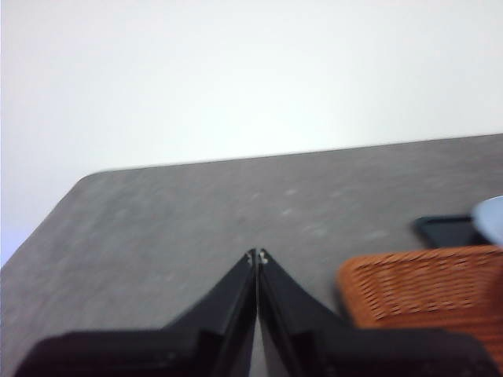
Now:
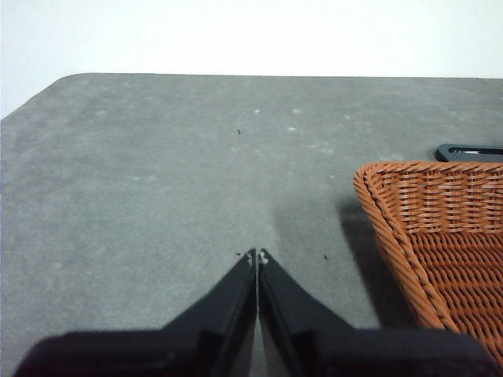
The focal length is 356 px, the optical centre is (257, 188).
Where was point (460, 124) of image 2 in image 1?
[435, 192]
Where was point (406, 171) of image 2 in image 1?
[383, 263]
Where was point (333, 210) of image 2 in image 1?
[328, 293]
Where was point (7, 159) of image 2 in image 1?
[46, 269]
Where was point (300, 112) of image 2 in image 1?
[294, 193]
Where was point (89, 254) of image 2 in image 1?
hidden
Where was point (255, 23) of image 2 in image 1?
[247, 115]
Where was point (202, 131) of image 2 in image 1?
[210, 222]
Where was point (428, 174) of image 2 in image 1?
[403, 263]
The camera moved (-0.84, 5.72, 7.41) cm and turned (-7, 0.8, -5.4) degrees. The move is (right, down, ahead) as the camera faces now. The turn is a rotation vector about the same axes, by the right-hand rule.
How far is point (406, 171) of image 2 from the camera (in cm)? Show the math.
In image 1: (383, 263)
Lens distortion: small
Corrected for the turn = (383, 263) rotated by (7, -0.8, 5.4) degrees = (370, 229)
Parallax in y = 229 - 171 = 58 px
Pixels from centre = 229 - 188 = 41 px
Depth = (focal length * move down - pixels from centre * move ahead) / parallax = (356 * 5.72 - 41 * 7.41) / 58 = (2036.32 - 303.81) / 58 = 1732.51 / 58 = 29.9 cm
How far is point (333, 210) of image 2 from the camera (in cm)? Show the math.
In image 1: (328, 293)
Lens distortion: small
Corrected for the turn = (328, 293) rotated by (7, -0.8, 5.4) degrees = (313, 253)
Parallax in y = 253 - 210 = 43 px
Pixels from centre = 253 - 188 = 65 px
Depth = (focal length * move down - pixels from centre * move ahead) / parallax = (356 * 5.72 - 65 * 7.41) / 43 = (2036.32 - 481.65) / 43 = 1554.67 / 43 = 36.2 cm
